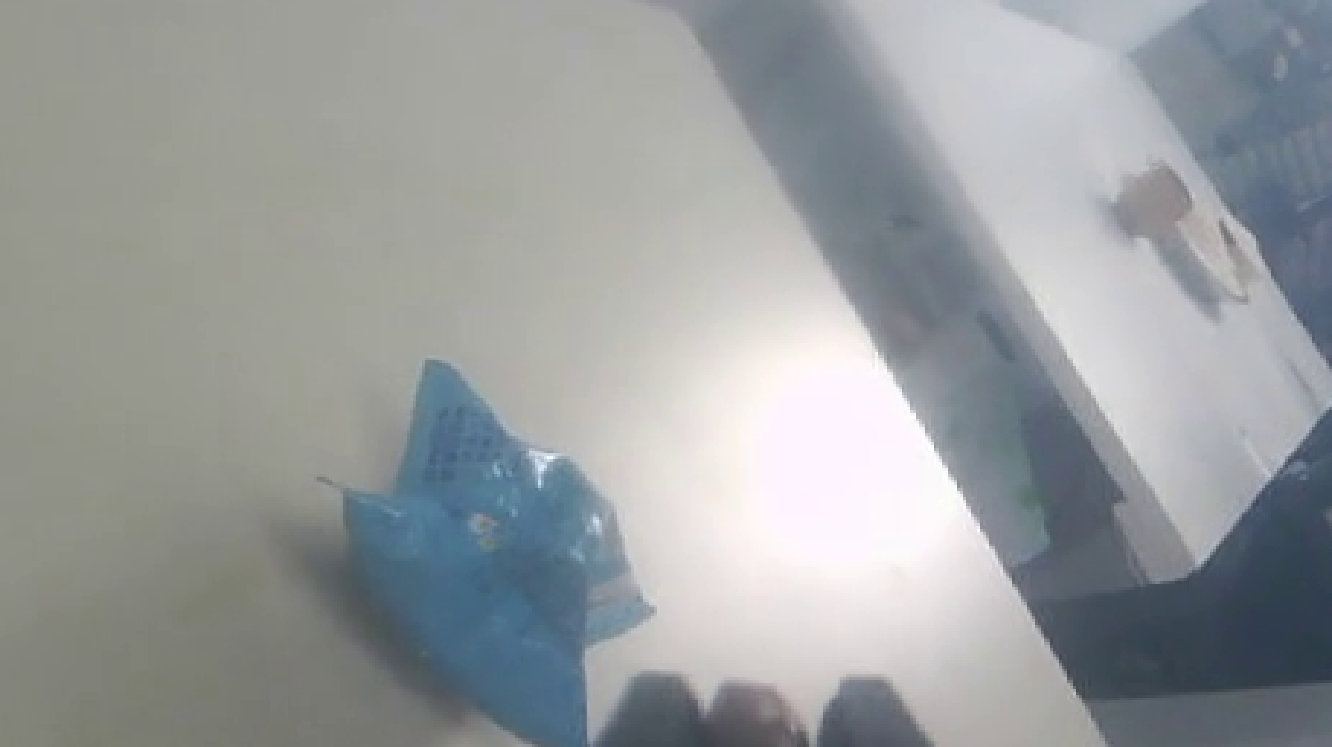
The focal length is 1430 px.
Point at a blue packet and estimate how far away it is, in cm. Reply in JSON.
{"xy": [490, 550], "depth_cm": 44.9}
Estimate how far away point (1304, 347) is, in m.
2.17
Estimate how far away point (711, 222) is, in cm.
84.9
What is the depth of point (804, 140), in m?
1.44
